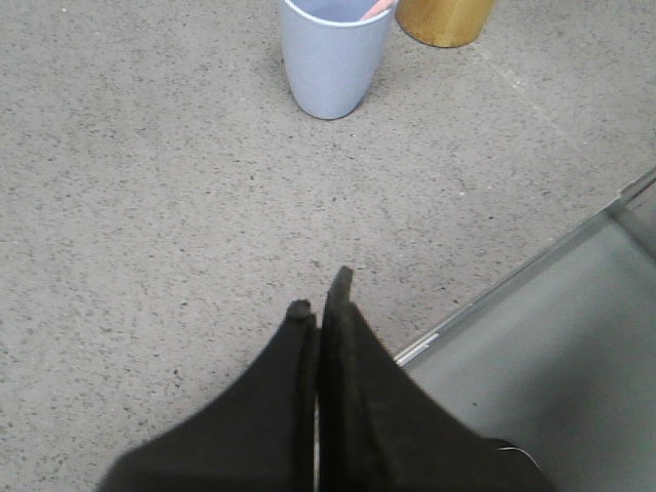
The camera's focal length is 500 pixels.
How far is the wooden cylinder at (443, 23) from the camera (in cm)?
42.4
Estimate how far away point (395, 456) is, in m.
0.061
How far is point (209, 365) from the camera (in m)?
0.308
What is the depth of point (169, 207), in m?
0.354
